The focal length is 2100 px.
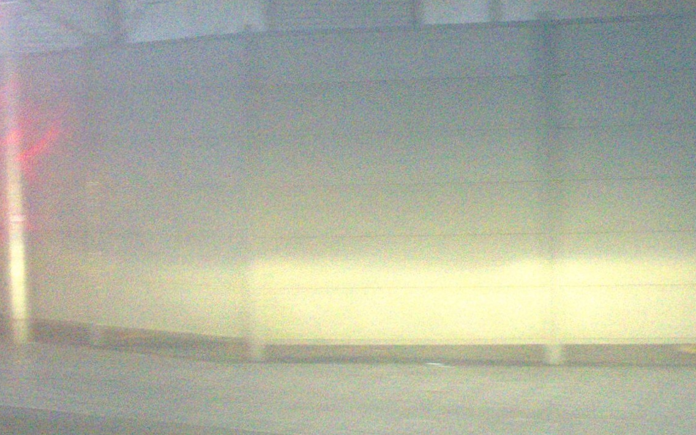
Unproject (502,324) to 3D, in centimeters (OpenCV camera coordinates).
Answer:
(90, 61, 1217)

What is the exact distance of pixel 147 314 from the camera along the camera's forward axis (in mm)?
13649

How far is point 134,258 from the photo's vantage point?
44.9 feet

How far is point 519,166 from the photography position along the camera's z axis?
1206cm

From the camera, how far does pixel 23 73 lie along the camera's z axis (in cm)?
1397

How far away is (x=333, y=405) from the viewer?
36.1ft

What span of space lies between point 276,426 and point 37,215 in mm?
4262

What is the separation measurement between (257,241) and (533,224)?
171 cm

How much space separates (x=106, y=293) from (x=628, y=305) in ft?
12.6

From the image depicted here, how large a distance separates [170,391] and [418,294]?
1.70 m

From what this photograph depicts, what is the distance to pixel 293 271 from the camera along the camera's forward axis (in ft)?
40.9

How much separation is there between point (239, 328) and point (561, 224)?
2.15 metres

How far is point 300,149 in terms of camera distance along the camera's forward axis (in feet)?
40.9

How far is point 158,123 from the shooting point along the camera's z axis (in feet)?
43.8

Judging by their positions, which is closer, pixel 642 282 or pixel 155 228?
pixel 642 282

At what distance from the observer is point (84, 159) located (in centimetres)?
1422

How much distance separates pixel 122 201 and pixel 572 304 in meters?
3.38

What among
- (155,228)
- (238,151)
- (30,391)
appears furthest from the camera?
(155,228)

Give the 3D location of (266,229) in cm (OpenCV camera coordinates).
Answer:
(-48, 7, 1247)

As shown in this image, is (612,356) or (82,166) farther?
(82,166)

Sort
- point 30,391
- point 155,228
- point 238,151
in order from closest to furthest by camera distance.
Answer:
point 30,391 → point 238,151 → point 155,228

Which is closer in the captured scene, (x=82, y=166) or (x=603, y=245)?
(x=603, y=245)

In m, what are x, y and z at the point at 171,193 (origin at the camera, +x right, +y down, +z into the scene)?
(-1.12, -0.15, 13.36)
